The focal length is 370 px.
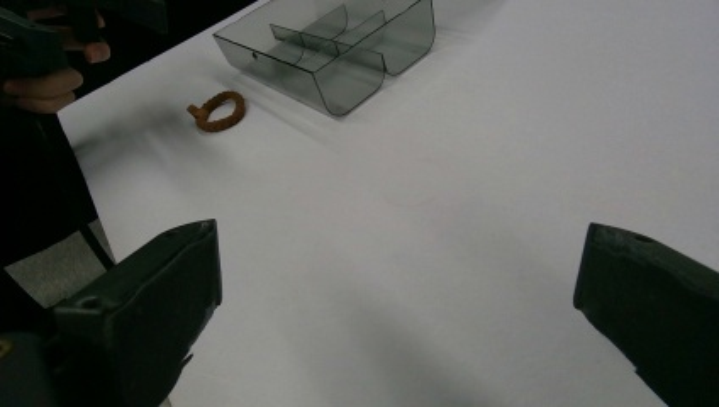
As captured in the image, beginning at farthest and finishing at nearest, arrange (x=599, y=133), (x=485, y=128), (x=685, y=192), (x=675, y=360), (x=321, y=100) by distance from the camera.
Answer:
(x=321, y=100), (x=485, y=128), (x=599, y=133), (x=685, y=192), (x=675, y=360)

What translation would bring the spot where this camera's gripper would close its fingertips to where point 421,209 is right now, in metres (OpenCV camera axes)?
(0.026, -0.003, 0.091)

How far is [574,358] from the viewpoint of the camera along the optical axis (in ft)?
0.45

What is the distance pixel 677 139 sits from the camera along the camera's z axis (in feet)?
0.60

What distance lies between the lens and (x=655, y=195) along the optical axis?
16.8cm

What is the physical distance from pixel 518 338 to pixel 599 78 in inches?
6.96

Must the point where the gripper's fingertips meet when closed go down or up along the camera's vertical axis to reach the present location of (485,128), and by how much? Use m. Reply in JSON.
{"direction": "up", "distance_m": 0.053}

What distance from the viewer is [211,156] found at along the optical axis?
0.30 m

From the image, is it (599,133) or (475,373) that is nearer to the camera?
(475,373)

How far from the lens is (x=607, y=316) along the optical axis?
0.265ft

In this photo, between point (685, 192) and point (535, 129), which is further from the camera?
point (535, 129)

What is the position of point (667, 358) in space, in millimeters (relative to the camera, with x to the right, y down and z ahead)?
(57, 29, 68)

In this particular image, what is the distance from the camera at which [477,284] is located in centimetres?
16.7

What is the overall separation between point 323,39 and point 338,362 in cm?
27.9

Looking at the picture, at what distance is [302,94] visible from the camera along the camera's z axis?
0.961ft

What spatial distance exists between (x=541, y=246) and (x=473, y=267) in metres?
0.03

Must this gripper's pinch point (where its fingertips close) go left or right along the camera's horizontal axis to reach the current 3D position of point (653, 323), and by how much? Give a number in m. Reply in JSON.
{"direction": "right", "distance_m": 0.047}

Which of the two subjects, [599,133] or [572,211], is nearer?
[572,211]

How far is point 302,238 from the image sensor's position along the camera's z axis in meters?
0.21

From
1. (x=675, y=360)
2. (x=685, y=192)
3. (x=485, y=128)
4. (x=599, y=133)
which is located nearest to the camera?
(x=675, y=360)

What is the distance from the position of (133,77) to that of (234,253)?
401 mm

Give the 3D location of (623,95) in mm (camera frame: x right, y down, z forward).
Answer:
(154, -62, 213)

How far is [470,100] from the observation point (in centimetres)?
25.1

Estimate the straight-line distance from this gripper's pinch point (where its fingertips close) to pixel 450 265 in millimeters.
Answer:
77

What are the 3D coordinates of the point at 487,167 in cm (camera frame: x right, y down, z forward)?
(7.3, -2.0, 20.9)

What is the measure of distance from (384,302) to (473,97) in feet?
0.52

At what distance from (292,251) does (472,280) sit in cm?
10.0
